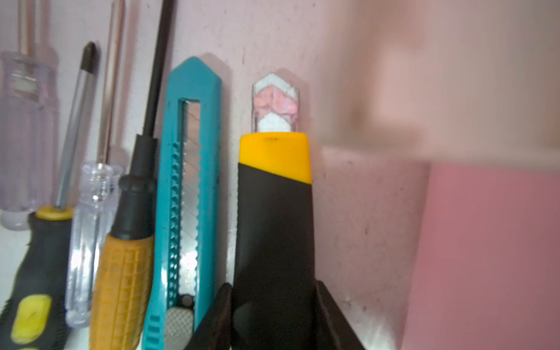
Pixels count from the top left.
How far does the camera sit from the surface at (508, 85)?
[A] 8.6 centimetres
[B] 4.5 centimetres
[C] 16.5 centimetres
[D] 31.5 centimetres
[A] 8.6 centimetres
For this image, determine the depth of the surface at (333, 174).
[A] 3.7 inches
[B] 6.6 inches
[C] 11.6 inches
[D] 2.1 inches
[A] 3.7 inches
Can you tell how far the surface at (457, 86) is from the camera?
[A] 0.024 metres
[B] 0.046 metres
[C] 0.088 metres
[C] 0.088 metres
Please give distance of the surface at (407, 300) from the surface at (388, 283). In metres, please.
0.012 metres.
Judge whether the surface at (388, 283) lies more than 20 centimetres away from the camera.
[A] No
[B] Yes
[A] No
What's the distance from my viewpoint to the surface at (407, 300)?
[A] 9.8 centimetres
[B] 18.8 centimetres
[A] 9.8 centimetres
